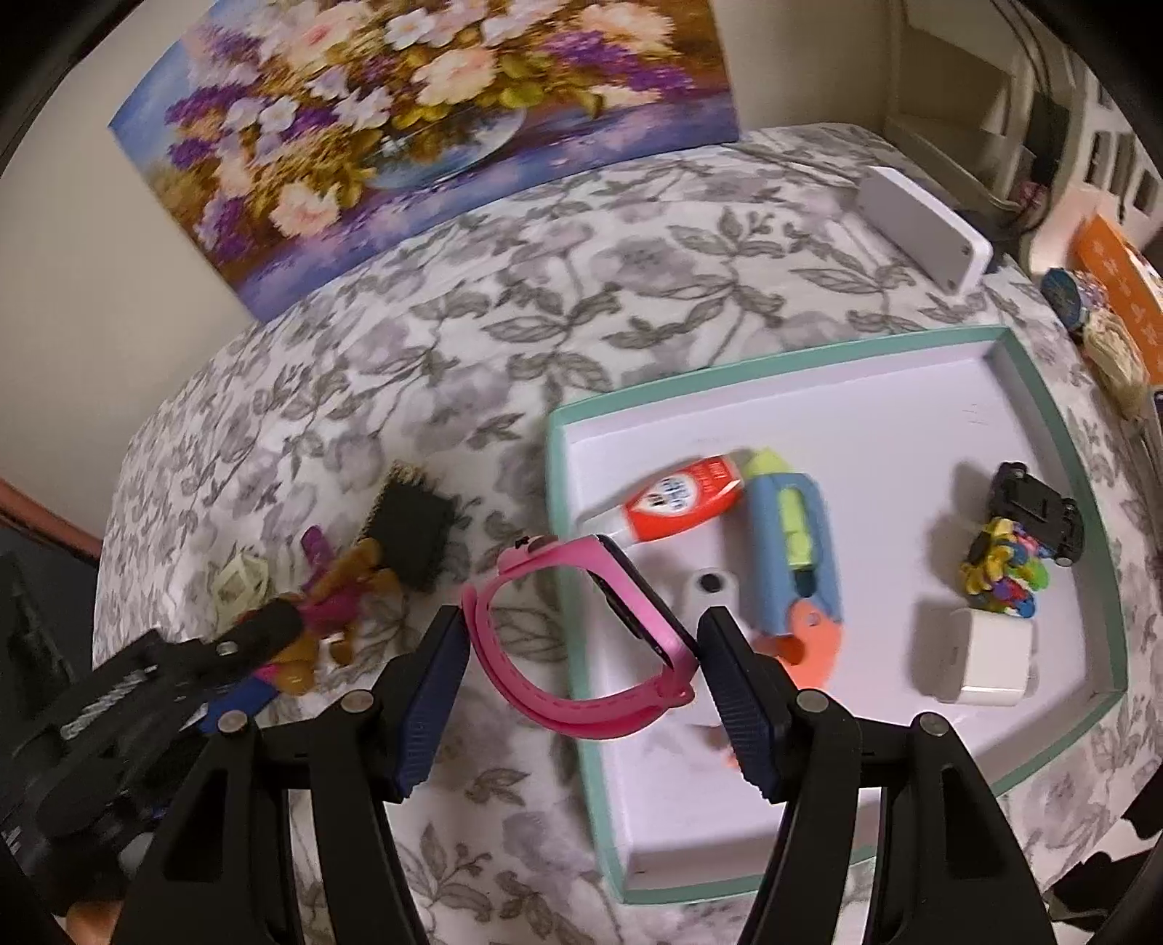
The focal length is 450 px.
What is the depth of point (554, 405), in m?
0.26
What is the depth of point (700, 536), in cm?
20.4
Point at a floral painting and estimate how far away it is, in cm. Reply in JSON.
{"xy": [442, 132], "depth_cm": 29.5}
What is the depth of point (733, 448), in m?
0.21
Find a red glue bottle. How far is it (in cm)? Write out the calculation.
Location: (700, 490)
Endpoints: (650, 484), (674, 534)
Apparent size = √((674 - 650)² + (534 - 484)²) = 55 px
Actual size ≈ 2.5 cm
Depth = focal length × actual size / apparent size = 450 × 2.5 / 55 = 20.5 cm
